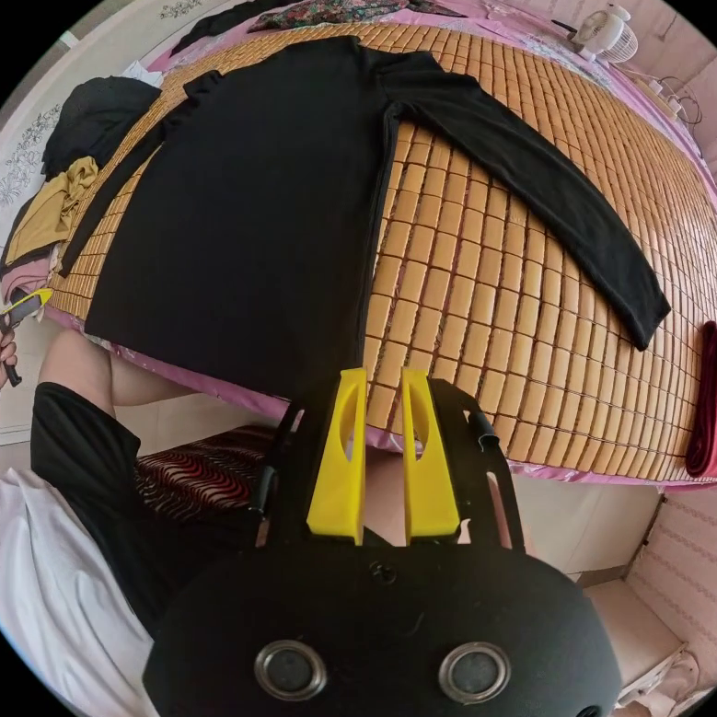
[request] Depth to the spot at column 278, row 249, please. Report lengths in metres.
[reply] approximately 0.230 m
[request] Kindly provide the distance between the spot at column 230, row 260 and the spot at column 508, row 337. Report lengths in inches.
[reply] approximately 10.9 in
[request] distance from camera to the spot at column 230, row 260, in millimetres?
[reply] approximately 236 mm
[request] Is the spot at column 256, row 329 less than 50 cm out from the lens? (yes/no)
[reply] yes
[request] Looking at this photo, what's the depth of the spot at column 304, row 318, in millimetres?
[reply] approximately 226 mm
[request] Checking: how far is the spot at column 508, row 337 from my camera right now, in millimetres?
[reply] approximately 203 mm
